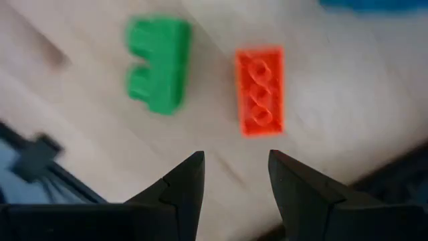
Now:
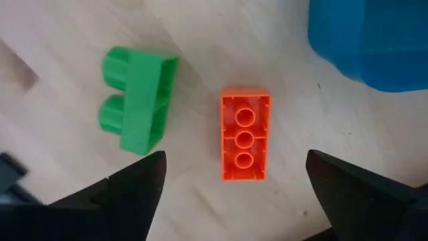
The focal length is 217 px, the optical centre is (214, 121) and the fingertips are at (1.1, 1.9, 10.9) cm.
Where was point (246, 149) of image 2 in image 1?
[263, 104]
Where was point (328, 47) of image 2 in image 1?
out of view
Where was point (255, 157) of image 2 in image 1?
[273, 112]
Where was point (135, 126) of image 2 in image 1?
[160, 88]
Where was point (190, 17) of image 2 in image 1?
out of view
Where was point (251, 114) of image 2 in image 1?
[266, 69]
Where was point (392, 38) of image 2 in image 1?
out of view
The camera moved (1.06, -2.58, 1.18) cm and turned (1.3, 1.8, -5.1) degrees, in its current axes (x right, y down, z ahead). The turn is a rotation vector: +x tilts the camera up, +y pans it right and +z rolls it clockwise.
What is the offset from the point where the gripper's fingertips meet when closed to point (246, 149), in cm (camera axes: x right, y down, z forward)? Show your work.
Match in image 1: (263, 104)
Lens distortion: small
With the camera's turn undone = (263, 104) rotated by (-1.3, -1.8, 5.1) degrees = (257, 113)
Shift in y = 113 - 149 = -36 px
Pixels from centre = 113 - 121 = -8 px
Depth = (focal length · move down - pixels from centre · move ahead) / shift = (217 · (-2.58) - (-8) · 1.18) / (-36) = (-559.86 - (-9.44)) / (-36) = -550.42 / (-36) = 15.3 cm
Right of the camera = (x - centre x) · depth / focal length = (246 - 214) · 15.3 / 217 = 2.3 cm
Down from the camera = (y - centre y) · depth / focal length = (149 - 121) · 15.3 / 217 = 2.0 cm
Offset = (right, down, depth) - fingertips = (2.3, 2.0, 15.3) - (1.1, 1.9, 10.9) = (1.2, 0.1, 4.4) cm
Between the fingers? no
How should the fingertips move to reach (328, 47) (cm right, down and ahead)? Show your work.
Match in image 1: out of view, so can't triangulate
Depth by eye ≈ 10.7 cm
Right of the camera = (x - centre x) · depth / focal length = (328 - 214) · 10.7 / 217 = 5.6 cm
Down from the camera = (y - centre y) · depth / focal length = (47 - 121) · 10.7 / 217 = -3.6 cm
Offset = (right, down, depth) - fingertips = (5.6, -3.6, 10.7) - (1.1, 1.9, 10.9) = (4.5, -5.5, -0.2) cm
Between the fingers? no
